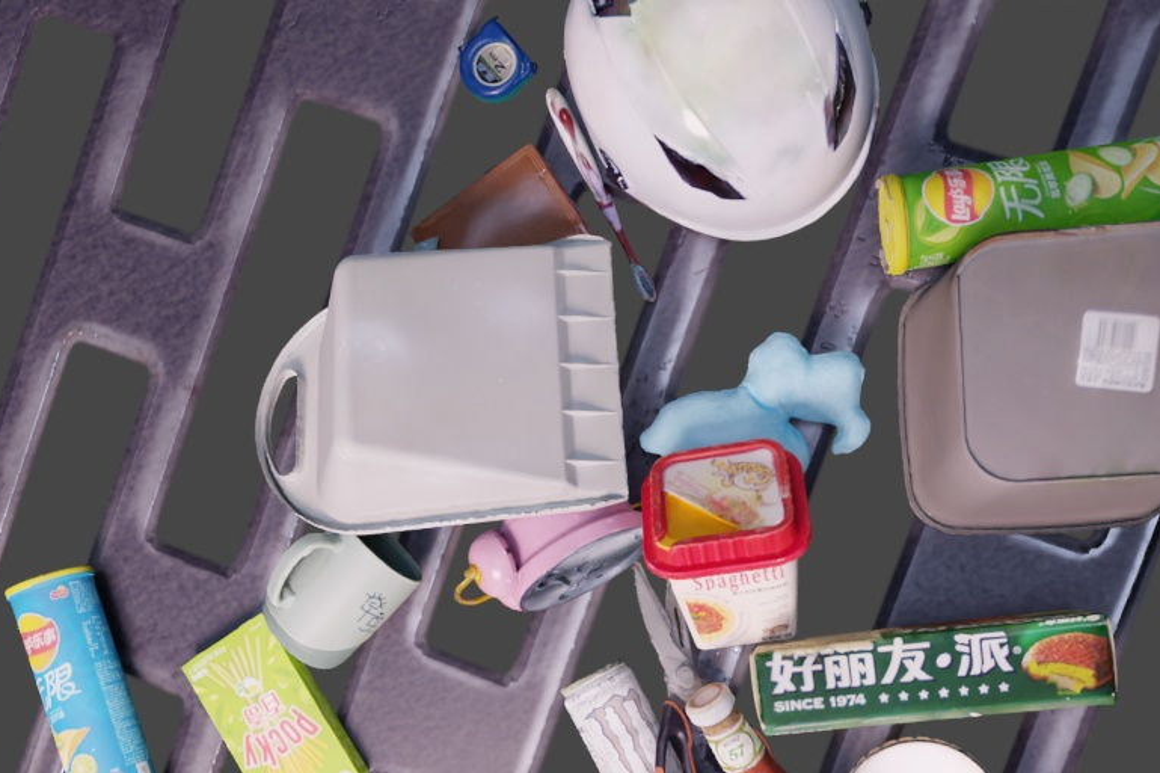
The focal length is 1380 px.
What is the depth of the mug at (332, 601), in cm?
107.3
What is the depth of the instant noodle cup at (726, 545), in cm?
99.9
